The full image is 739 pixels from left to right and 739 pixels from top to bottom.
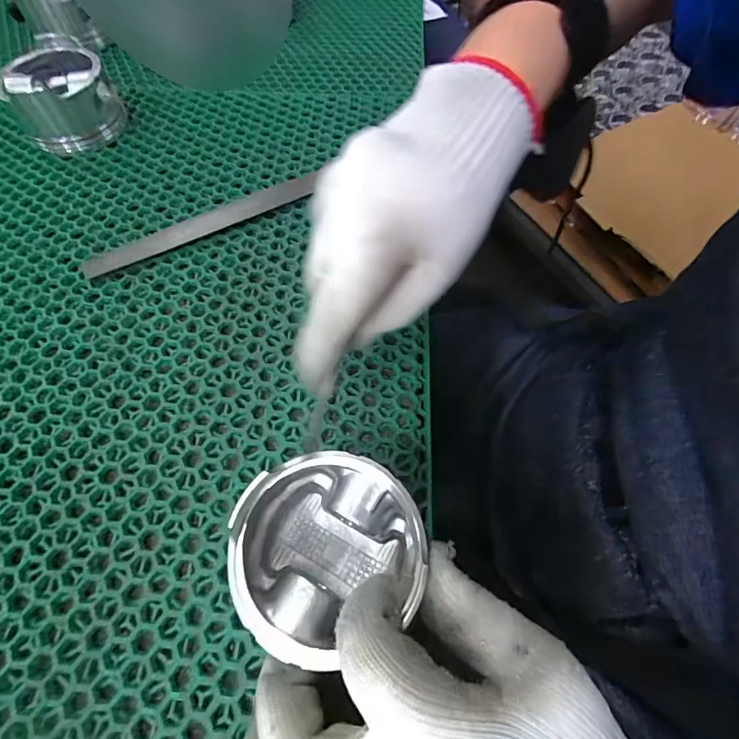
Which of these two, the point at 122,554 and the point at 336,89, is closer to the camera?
the point at 122,554

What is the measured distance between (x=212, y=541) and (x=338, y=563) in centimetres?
6.6

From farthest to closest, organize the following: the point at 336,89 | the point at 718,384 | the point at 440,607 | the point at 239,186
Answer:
the point at 336,89 > the point at 239,186 > the point at 718,384 > the point at 440,607

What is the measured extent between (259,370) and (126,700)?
16.2cm

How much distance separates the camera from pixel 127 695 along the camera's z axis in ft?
0.62

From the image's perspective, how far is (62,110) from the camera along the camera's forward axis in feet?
1.03

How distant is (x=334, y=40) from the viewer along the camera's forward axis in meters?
0.42

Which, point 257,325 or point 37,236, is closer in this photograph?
point 257,325

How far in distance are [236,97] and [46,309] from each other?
0.810 ft

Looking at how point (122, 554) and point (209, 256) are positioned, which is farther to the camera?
point (209, 256)

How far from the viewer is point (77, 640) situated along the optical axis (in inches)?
7.75

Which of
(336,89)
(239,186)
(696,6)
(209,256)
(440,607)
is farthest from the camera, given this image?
(336,89)

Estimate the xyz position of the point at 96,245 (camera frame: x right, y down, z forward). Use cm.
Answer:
(-19.5, -8.9, 29.7)

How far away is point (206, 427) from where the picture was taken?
241 millimetres

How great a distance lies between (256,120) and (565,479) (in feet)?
1.27

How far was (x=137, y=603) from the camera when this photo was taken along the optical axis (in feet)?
0.67

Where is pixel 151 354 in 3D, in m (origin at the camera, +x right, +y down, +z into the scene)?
(-0.134, -0.010, 0.260)

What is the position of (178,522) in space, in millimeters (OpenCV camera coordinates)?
(-98, 77, 220)

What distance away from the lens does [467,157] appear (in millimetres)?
173

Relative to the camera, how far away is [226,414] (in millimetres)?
245

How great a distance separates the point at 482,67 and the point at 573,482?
0.27m

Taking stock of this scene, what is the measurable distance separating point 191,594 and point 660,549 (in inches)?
9.50

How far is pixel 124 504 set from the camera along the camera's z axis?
0.729 ft
